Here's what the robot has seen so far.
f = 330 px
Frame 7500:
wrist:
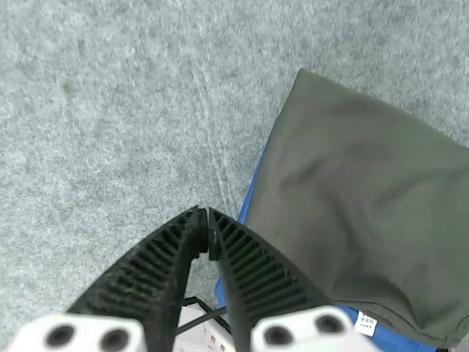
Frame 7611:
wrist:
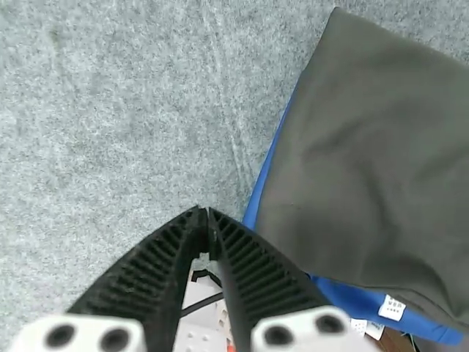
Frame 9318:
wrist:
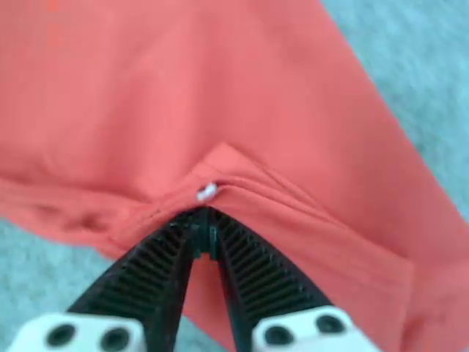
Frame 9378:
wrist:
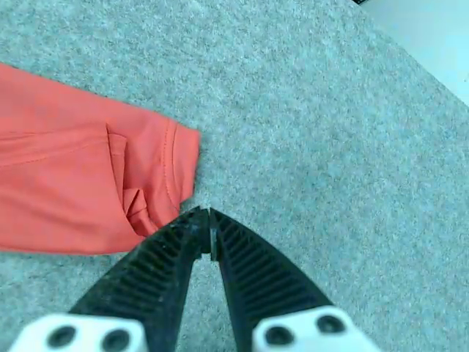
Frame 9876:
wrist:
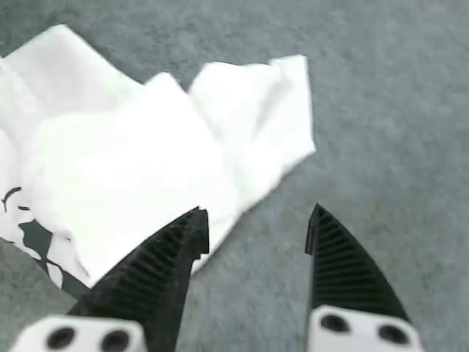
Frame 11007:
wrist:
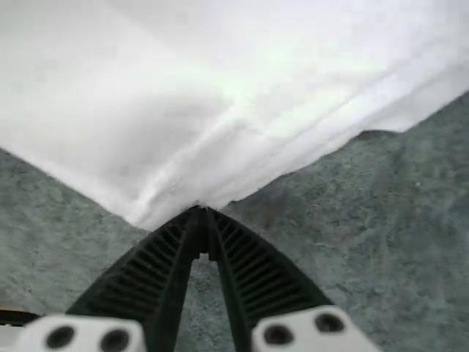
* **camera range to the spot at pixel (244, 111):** 117 mm
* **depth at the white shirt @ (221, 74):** 112 mm
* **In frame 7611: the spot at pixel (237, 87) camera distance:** 225 mm
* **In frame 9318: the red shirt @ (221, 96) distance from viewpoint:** 127 mm
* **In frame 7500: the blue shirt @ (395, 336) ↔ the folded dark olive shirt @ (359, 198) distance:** 99 mm
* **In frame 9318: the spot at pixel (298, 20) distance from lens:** 128 mm
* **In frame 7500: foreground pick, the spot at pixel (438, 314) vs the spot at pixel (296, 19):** the spot at pixel (438, 314)
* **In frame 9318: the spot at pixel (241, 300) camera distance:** 88 mm
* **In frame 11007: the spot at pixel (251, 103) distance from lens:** 115 mm
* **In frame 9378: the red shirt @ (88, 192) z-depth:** 241 mm
